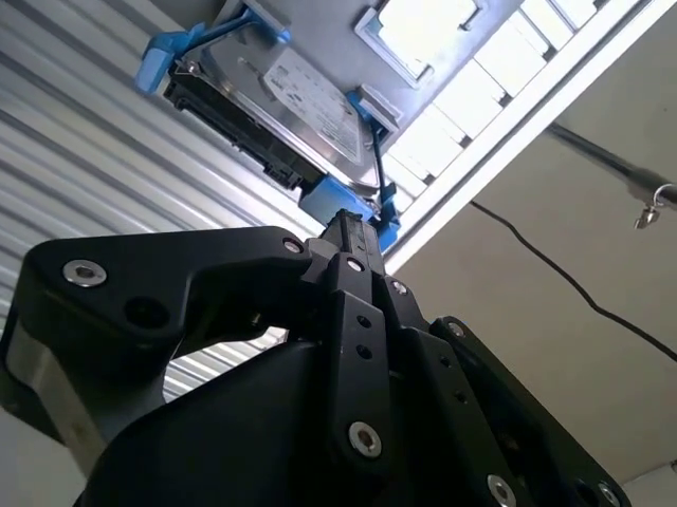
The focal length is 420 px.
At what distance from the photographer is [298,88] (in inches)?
8.48

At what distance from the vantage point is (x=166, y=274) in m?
0.081

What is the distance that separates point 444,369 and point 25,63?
34.7 cm

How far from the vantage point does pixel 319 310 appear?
0.352ft

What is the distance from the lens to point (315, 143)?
0.178 meters

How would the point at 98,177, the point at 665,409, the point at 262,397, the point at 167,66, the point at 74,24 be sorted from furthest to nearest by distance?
the point at 665,409, the point at 98,177, the point at 74,24, the point at 167,66, the point at 262,397

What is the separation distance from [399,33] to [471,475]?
0.262 metres

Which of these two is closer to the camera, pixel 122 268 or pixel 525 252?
pixel 122 268

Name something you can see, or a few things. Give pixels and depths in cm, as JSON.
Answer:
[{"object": "disk", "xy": [287, 106], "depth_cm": 18.2}]

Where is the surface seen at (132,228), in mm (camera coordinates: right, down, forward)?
(-175, -19, 358)

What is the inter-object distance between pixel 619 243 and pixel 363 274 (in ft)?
4.832

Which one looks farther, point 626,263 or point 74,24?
point 626,263

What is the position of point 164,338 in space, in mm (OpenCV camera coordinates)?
(-28, 14, 69)

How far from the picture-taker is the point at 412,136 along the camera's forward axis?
318mm

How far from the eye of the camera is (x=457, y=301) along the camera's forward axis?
1436mm

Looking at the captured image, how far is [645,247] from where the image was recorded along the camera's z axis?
1306 mm

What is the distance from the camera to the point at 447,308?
4.775ft

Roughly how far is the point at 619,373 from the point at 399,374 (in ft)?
6.365
